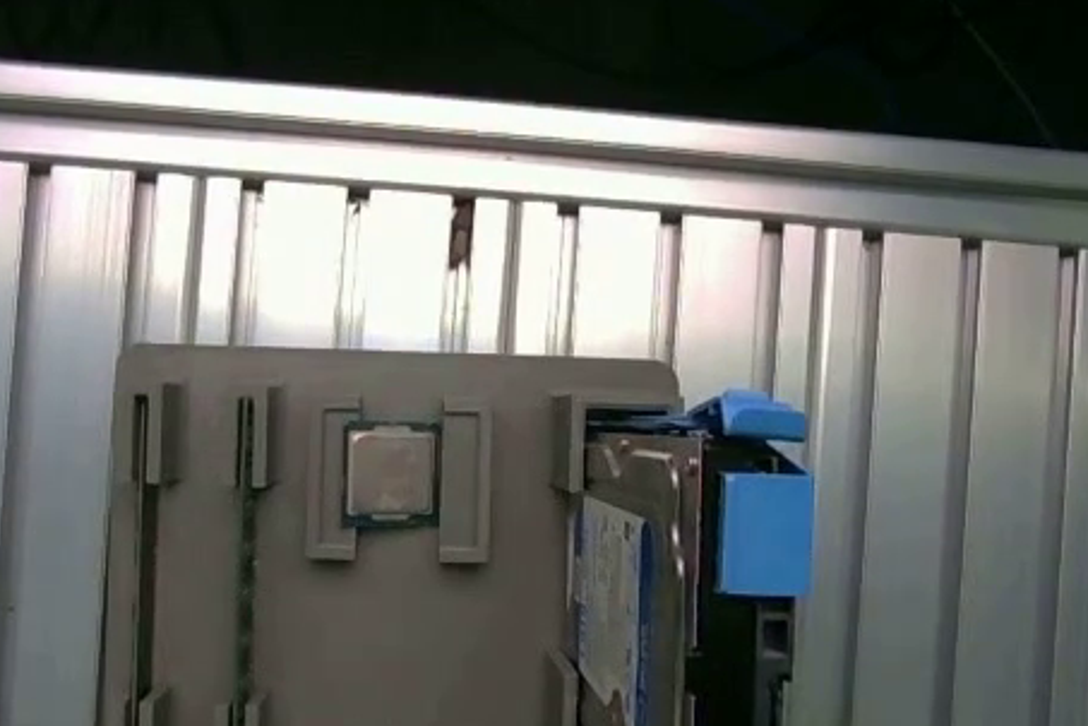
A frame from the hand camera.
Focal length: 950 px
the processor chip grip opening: 3 cm
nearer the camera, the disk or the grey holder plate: the disk
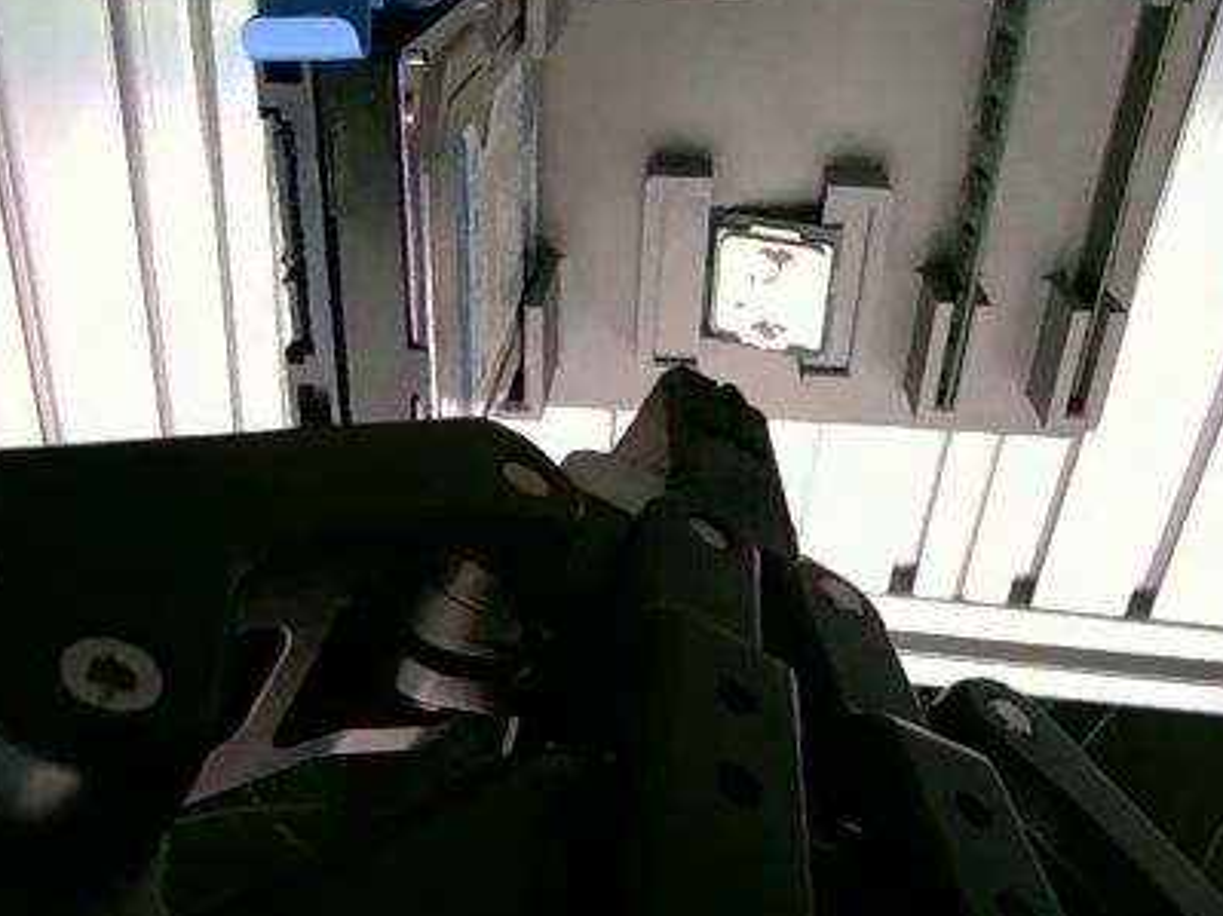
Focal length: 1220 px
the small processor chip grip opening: 3 cm
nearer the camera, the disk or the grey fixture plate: the disk
